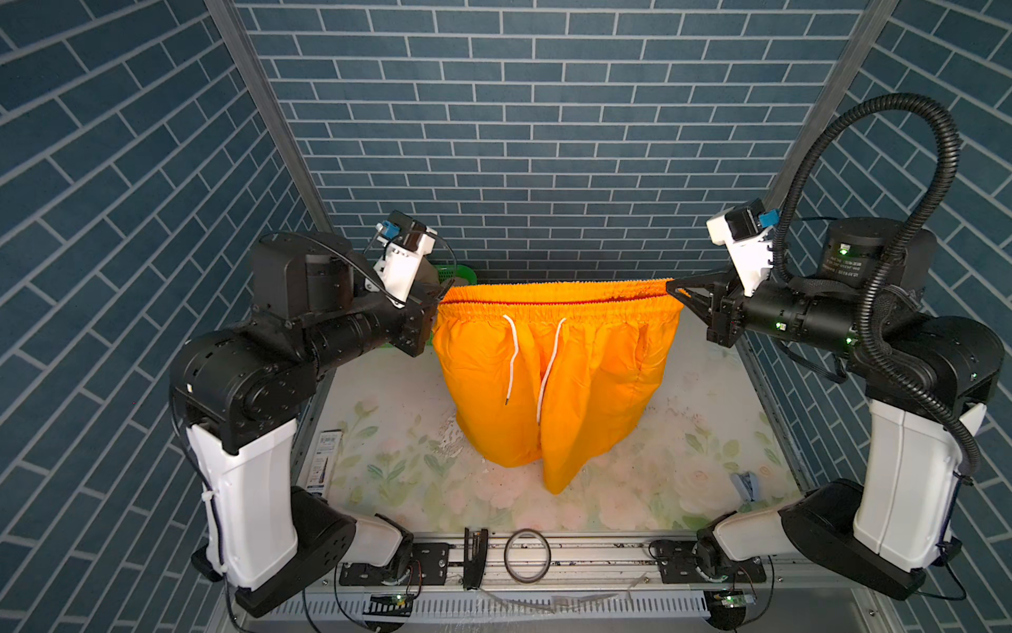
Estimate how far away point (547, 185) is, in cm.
101.2
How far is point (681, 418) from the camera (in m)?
0.96
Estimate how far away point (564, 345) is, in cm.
54.1
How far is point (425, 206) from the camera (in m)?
1.07
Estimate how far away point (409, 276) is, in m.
0.41
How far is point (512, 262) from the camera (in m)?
1.23
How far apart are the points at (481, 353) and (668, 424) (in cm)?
60.0
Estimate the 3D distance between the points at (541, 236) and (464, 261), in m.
0.26
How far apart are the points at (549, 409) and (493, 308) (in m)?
0.21
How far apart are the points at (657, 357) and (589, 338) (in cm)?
11.5
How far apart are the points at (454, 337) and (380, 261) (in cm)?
17.9
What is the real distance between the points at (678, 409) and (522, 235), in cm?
63.5
